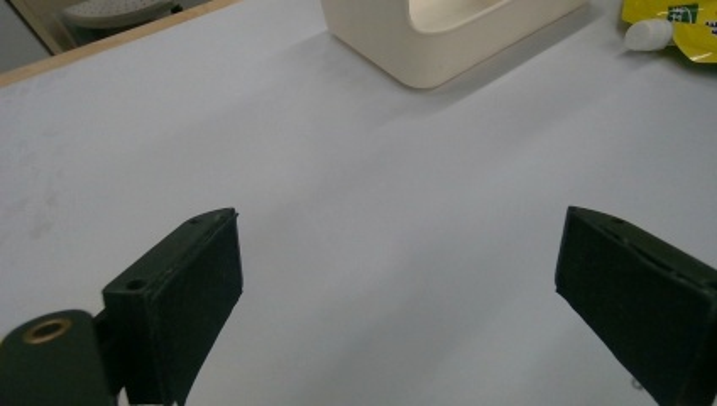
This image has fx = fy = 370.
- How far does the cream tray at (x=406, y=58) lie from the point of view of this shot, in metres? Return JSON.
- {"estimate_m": 0.234}
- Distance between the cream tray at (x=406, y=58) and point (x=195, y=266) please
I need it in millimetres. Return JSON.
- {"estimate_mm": 202}
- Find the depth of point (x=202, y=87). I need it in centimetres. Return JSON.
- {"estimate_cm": 28.3}
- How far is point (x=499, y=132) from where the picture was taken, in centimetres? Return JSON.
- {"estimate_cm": 23.2}
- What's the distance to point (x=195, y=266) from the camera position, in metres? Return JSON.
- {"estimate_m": 0.073}
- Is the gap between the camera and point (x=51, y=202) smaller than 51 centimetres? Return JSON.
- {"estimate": true}
